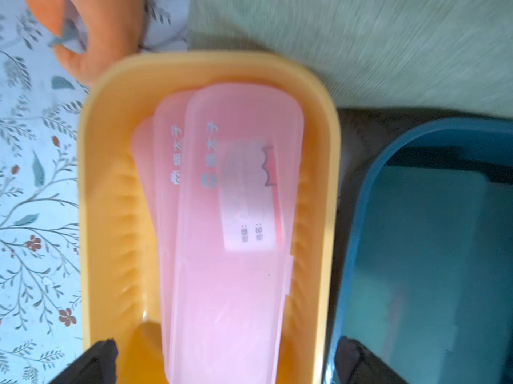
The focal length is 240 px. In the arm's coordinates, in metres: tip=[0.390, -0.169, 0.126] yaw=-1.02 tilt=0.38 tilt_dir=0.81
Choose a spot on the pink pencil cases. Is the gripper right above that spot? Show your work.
Pink pencil cases: pixel (225, 264)
Spot straight below the gripper: (243, 289)
Gap right in the image ≈ -0.011 m
Gap up in the image ≈ 0.016 m
Image right, in the arm's axes = (cos(yaw), sin(yaw)) = (cos(-1.02), sin(-1.02)) = (0.523, -0.852)
Image up, in the arm's axes = (-sin(yaw), cos(yaw)) = (0.852, 0.523)
Move = gap right × image right + gap up × image up = -0.011 × (0.523, -0.852) + 0.016 × (0.852, 0.523) = (0.008, 0.018) m
Target = tip + move = (0.390, -0.169) + (0.008, 0.018) = (0.398, -0.151) m
Distance to move = √(0.008² + 0.018²) = 0.01970 m
Lined up (within 0.02 m)? 0.01970 < 0.02, so yes
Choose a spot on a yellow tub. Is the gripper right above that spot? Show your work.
Yellow tub: pixel (98, 211)
Spot straight below the gripper: (243, 289)
Gap right in the image ≈ -0.106 m
Gap up in the image ≈ 0.046 m
Image right, in the arm's axes = (cos(yaw), sin(yaw)) = (cos(-1.02), sin(-1.02)) = (0.523, -0.852)
Image up, in the arm's axes = (-sin(yaw), cos(yaw)) = (0.852, 0.523)
Move = gap right × image right + gap up × image up = -0.106 × (0.523, -0.852) + 0.046 × (0.852, 0.523) = (-0.016, 0.114) m
Target = tip + move = (0.390, -0.169) + (-0.016, 0.114) = (0.374, -0.055) m
Distance to move = √((-0.016)² + 0.114²) = 0.115 m
Lined up (within 0.02 m)? 0.115 ≥ 0.02, so no
